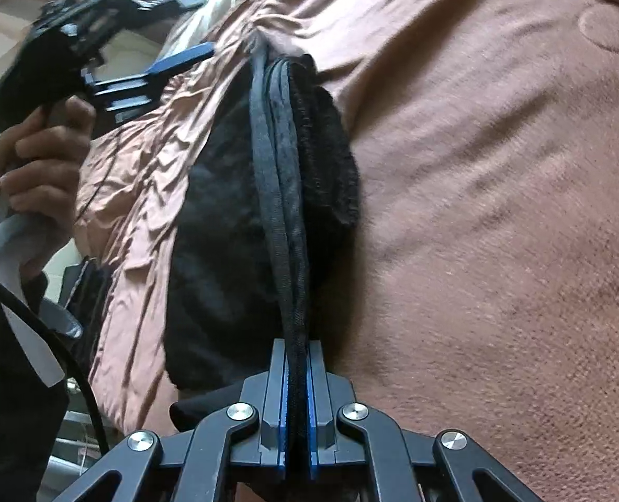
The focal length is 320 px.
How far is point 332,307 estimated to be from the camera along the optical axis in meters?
0.154

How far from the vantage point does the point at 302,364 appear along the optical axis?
0.105 metres

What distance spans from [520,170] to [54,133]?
0.816 ft

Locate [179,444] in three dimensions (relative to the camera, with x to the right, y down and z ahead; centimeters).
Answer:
(-3.2, 4.8, 6.7)

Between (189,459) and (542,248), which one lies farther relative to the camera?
(542,248)

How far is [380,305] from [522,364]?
2.55 inches

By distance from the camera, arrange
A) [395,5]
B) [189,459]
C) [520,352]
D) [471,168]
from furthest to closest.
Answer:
1. [395,5]
2. [471,168]
3. [520,352]
4. [189,459]

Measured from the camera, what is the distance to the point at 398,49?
0.173 metres

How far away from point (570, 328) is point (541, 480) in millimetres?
49

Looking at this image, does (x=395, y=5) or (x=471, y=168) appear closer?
(x=471, y=168)

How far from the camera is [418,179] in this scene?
0.463 ft

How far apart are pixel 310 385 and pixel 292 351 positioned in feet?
0.054

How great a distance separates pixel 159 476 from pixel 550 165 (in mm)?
157

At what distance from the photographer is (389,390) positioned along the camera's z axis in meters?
0.117

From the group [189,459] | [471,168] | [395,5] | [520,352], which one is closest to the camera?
[189,459]

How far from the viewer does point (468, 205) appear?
11.9cm

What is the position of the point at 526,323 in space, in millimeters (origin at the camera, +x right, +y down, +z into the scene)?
(71, 22, 89)

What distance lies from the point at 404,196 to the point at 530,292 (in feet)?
0.238

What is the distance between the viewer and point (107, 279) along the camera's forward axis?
56.3 centimetres

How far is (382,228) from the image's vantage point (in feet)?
0.486

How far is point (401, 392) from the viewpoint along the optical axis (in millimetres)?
113

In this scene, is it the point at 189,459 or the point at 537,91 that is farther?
the point at 537,91

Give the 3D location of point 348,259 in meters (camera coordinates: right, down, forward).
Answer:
(0.019, 0.004, 0.157)
